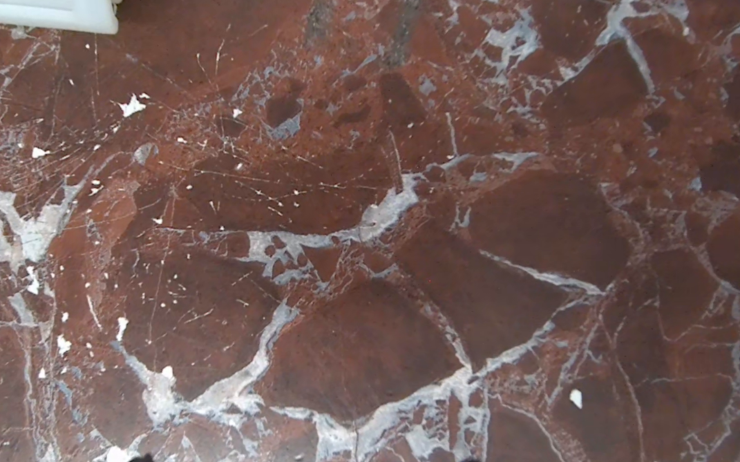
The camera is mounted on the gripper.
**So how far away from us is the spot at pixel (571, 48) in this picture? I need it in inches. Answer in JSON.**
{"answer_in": 9.5}

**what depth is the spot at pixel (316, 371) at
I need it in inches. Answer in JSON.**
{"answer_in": 8.5}

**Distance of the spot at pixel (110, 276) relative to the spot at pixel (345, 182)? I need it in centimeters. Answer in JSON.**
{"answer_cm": 11.8}

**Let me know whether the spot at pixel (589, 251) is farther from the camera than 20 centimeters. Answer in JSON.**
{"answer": true}

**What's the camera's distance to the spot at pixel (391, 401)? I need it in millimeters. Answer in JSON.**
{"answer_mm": 218}

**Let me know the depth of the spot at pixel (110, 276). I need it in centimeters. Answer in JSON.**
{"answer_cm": 20.5}

